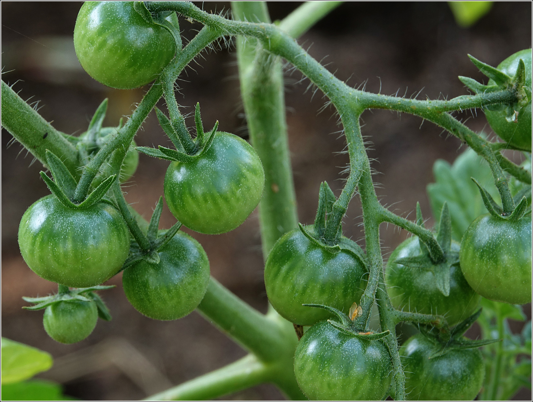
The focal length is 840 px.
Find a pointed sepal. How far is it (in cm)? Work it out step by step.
Position in the image: (61, 175)
Endpoints: (46, 149), (73, 195)
Size in pixels = √((73 − 46)² + (195 − 149)²) = 53 px
Actual size ≈ 1.2 cm
Depth = focal length × actual size / size in pixels = 840 × 1.2 / 53 = 19.0 cm
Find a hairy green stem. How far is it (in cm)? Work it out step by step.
Position in the image: (416, 232)
Endpoints: (381, 207), (444, 255)
Size in pixels = √((444 − 381)² + (255 − 207)²) = 79 px
Actual size ≈ 1.9 cm
Depth = focal length × actual size / size in pixels = 840 × 1.9 / 79 = 20.2 cm
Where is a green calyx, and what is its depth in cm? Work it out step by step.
Position in the image: (445, 247)
Endpoints: (441, 292), (444, 203)
Size in pixels = √((444 − 441)² + (292 − 203)²) = 89 px
Actual size ≈ 2.2 cm
Depth = focal length × actual size / size in pixels = 840 × 2.2 / 89 = 20.8 cm
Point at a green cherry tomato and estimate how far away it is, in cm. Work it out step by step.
Position in the image: (73, 241)
Endpoints: (18, 233), (128, 250)
Size in pixels = √((128 − 18)² + (250 − 233)²) = 111 px
Actual size ≈ 2.4 cm
Depth = focal length × actual size / size in pixels = 840 × 2.4 / 111 = 18.2 cm
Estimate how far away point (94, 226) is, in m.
0.182
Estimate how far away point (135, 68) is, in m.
0.184
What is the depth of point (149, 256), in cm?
19.9
